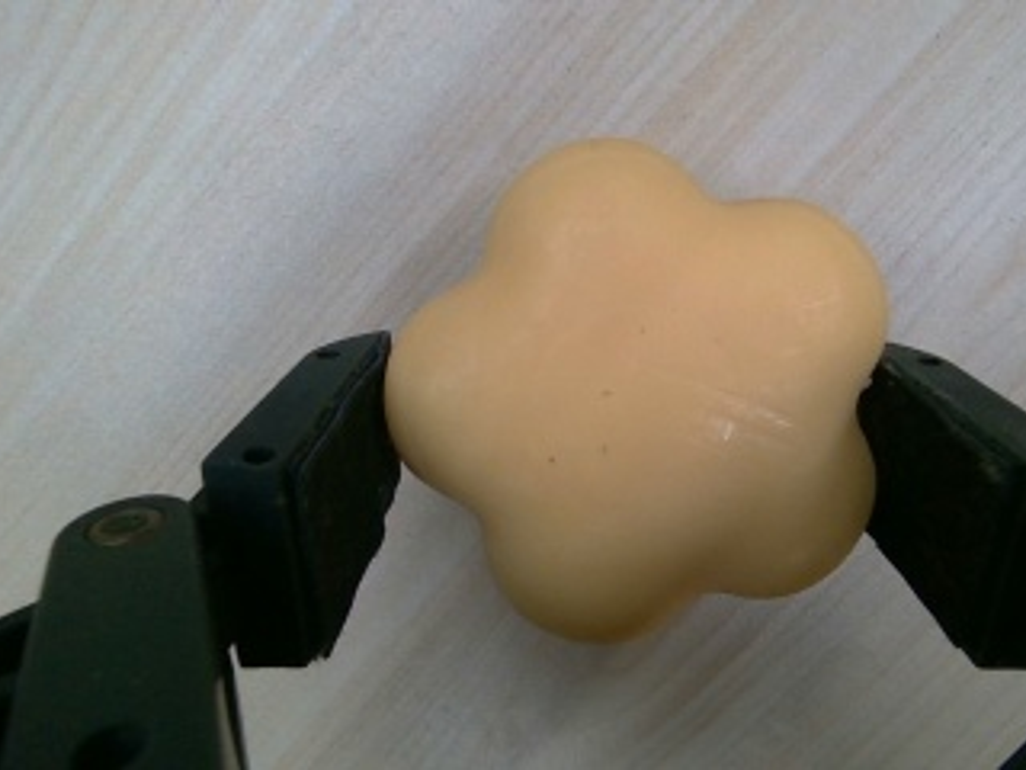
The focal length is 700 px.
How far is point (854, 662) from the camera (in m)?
0.133
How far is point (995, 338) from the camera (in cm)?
12.7
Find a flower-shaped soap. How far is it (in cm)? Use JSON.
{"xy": [626, 376], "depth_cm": 7.4}
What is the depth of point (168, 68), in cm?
12.3
